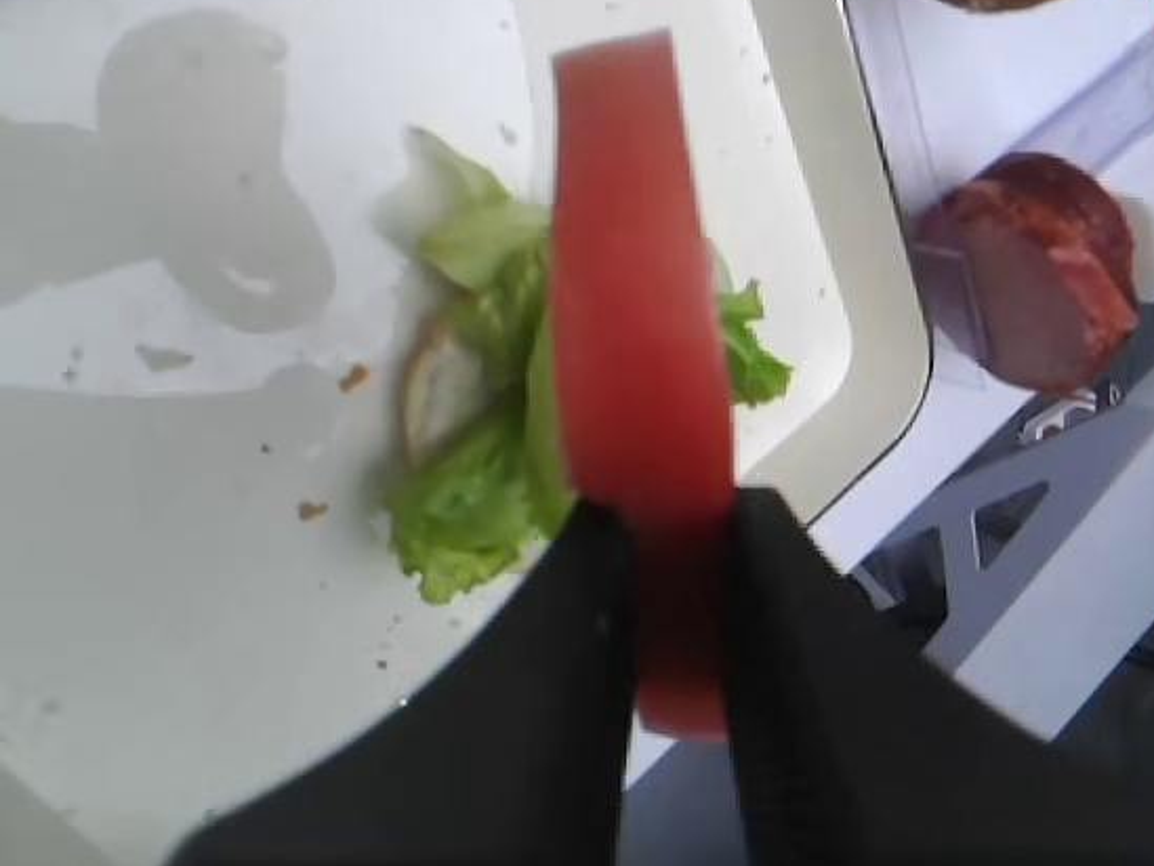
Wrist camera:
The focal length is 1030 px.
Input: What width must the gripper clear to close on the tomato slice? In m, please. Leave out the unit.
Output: 0.017
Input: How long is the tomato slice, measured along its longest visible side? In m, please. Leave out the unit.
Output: 0.080
